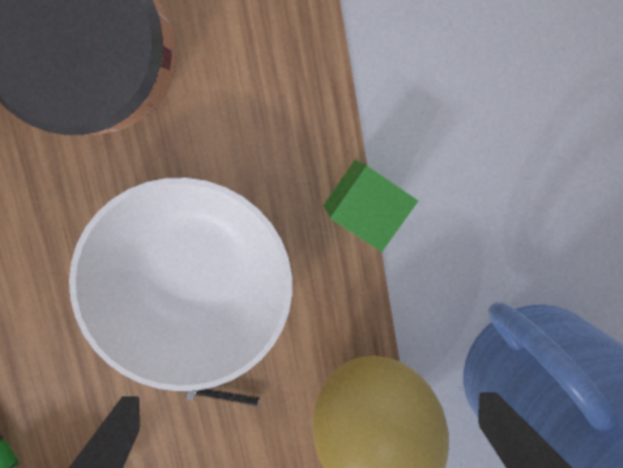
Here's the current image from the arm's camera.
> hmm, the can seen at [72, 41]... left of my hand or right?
Compared with the jaws, the can seen at [72, 41] is off to the left.
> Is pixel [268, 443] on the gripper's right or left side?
Measured against the claw, pixel [268, 443] lies left.
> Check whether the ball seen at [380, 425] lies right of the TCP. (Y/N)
Y
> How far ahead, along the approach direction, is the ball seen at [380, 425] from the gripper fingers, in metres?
The forward offset of the ball seen at [380, 425] from the gripper's fingertips along the tool axis is 0.055m.
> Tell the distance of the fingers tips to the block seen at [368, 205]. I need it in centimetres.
Distance from the claw tips to the block seen at [368, 205] is estimated at 10.0cm.
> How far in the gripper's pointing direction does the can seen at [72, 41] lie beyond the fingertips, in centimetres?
Measured along the approach axis, the fingertips are short of the can seen at [72, 41] by 7.6cm.
